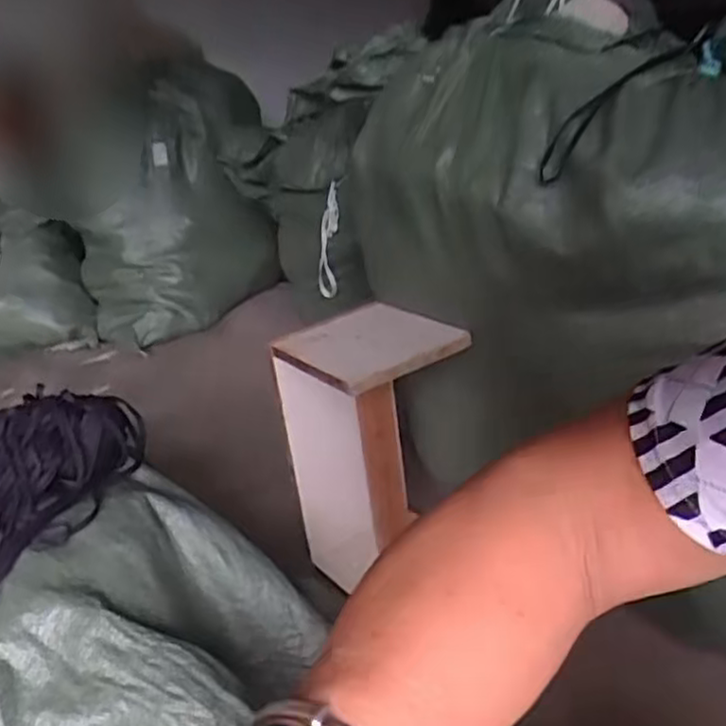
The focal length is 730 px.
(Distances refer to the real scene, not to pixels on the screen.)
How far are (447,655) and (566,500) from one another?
7.3 cm

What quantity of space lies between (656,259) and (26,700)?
74.1 centimetres

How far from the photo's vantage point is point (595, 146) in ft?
2.537

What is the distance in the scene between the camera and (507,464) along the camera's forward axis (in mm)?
302

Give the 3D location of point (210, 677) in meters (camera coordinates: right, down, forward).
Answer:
(-0.142, 0.293, 0.675)

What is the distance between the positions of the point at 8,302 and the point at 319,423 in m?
1.667

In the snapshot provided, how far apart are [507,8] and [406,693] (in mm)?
1040

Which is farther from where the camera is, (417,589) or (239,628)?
(239,628)

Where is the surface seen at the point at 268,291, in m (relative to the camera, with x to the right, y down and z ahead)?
(-0.335, -0.254, 2.580)

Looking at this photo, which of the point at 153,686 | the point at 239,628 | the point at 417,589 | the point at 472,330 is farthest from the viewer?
the point at 472,330

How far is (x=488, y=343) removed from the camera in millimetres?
1030

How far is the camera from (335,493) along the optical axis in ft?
3.969

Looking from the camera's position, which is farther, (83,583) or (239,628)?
(239,628)

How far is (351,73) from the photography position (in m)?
1.134

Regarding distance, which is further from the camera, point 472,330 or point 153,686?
point 472,330

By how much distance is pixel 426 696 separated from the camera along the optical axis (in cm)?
23.7

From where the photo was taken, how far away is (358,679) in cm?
23.4

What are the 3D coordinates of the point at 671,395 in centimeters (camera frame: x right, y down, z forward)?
(11.2, 1.2, 26.4)

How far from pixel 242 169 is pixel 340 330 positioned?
1150mm

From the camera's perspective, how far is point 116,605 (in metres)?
0.716

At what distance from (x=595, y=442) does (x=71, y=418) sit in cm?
70.9

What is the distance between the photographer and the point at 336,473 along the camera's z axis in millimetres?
1178

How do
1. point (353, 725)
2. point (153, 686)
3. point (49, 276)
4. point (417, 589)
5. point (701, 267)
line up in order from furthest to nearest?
point (49, 276), point (701, 267), point (153, 686), point (417, 589), point (353, 725)
